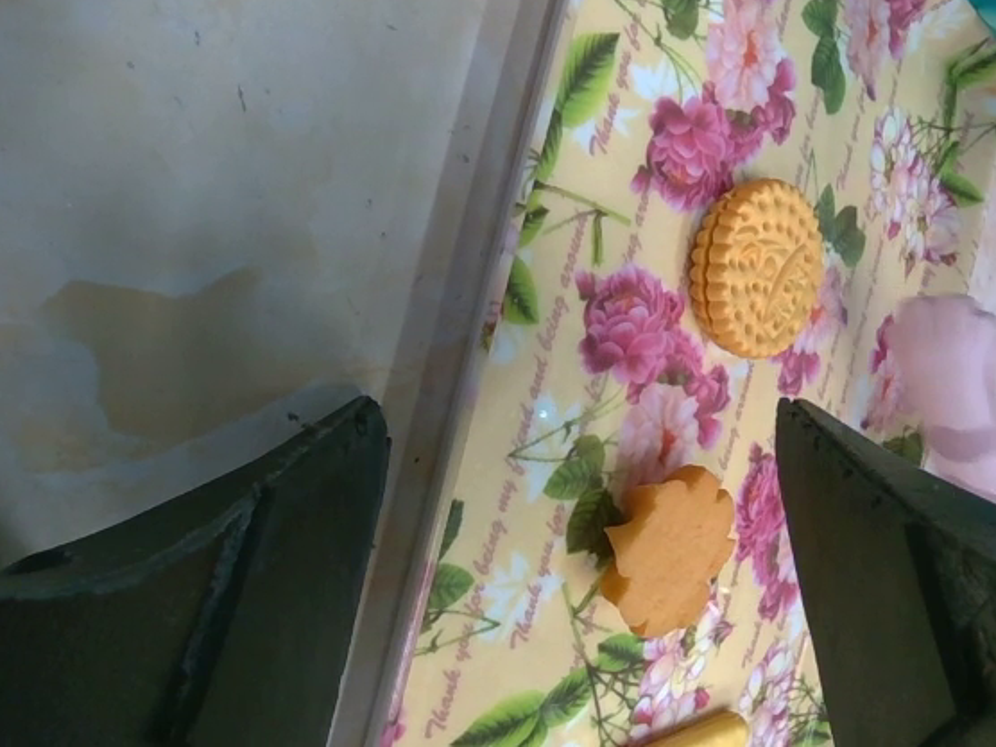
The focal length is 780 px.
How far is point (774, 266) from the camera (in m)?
0.208
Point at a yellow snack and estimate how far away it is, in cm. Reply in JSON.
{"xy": [674, 545], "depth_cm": 19.2}
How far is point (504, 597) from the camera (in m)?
0.178
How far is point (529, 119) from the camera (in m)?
0.167
